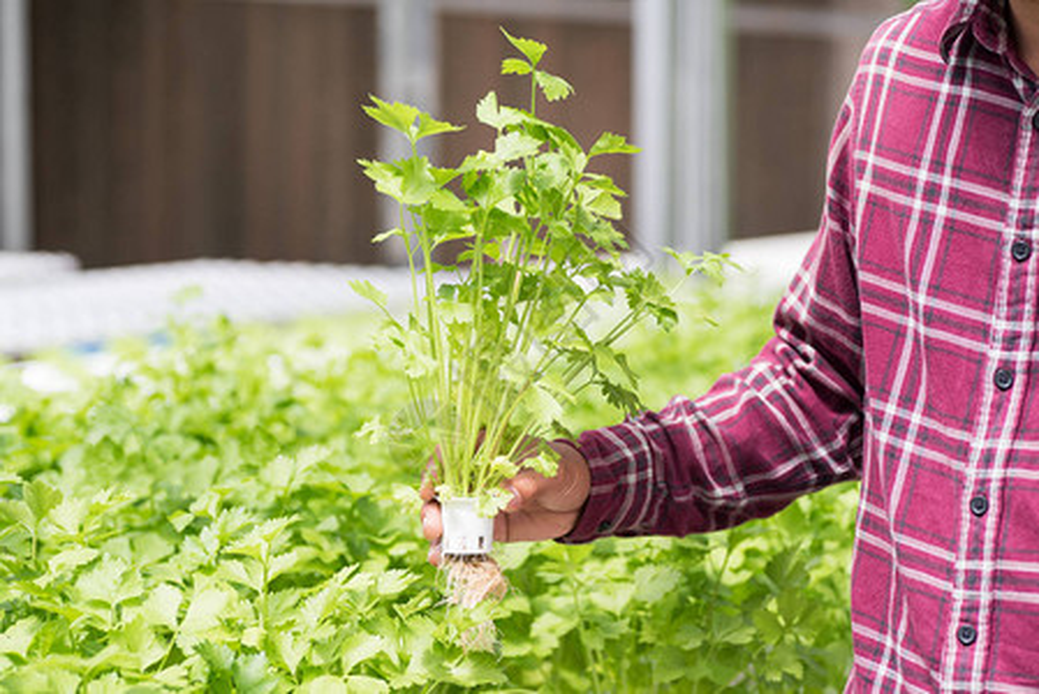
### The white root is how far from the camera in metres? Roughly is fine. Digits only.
1.6

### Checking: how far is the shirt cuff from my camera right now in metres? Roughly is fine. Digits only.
1.7

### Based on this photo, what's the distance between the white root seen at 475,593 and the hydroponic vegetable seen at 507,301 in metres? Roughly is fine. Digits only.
0.2

